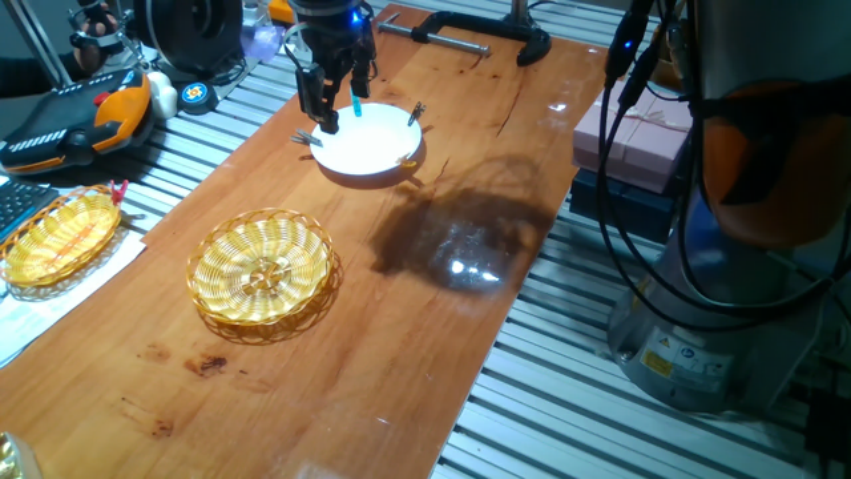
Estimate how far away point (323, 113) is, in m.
0.767
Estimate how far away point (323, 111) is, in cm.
76.5
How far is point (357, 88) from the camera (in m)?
0.850
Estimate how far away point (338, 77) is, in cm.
75.3
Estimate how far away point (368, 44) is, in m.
0.807
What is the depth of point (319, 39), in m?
0.710
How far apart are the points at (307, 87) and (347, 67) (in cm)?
7.3
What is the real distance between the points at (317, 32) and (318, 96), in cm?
7.3
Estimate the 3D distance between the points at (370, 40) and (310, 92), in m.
0.131
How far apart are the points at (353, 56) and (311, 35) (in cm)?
6.9
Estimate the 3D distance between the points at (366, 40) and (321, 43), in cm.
10.6
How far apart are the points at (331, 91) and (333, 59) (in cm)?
3.8
